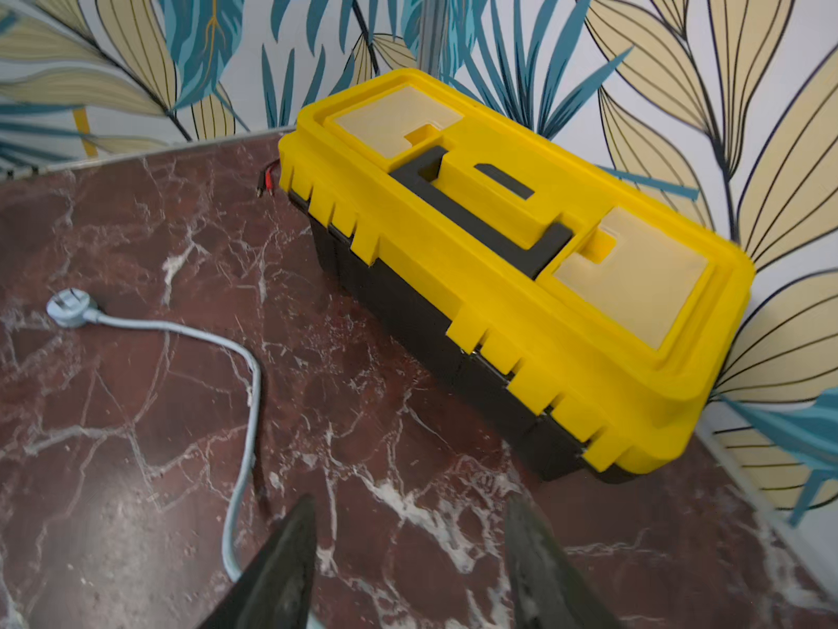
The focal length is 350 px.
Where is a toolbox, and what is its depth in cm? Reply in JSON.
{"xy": [512, 272], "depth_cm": 21.3}
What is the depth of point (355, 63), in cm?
64.3
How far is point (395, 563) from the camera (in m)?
0.281
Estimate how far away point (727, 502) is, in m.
0.325
